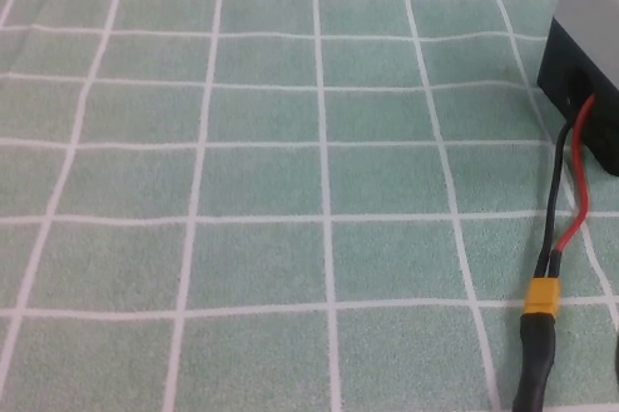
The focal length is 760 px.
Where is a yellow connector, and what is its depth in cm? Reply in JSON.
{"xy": [544, 288], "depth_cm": 26.6}
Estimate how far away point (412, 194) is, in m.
0.31
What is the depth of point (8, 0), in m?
0.41
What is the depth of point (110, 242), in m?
0.28
